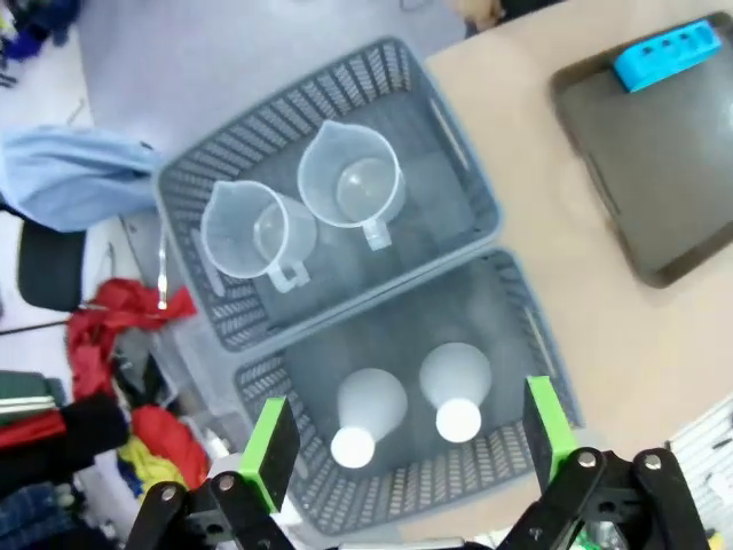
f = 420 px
Guess how far point (442,104) is from the lens.
14.0 inches
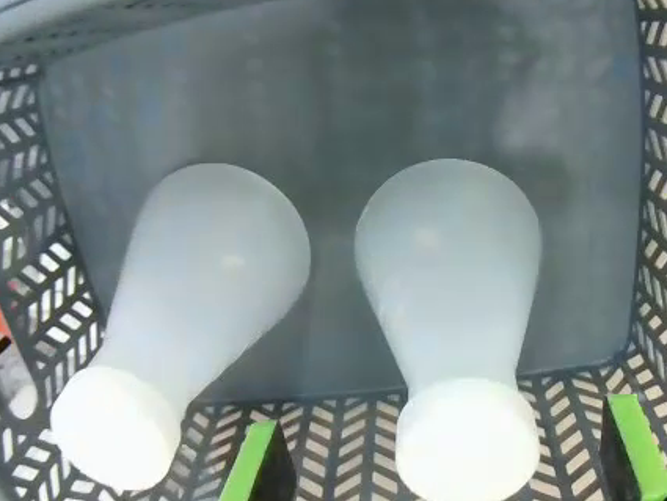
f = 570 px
Guess how far point (650,421) is from the lens.
9.1 inches
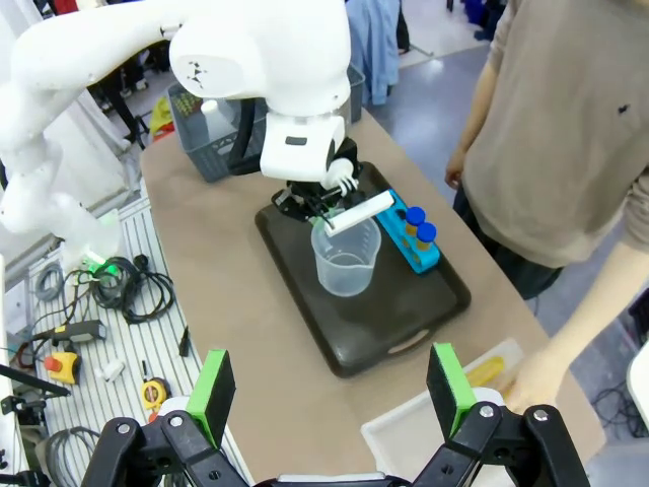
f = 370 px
Guess how far point (400,331) is from the lens.
25.3 inches
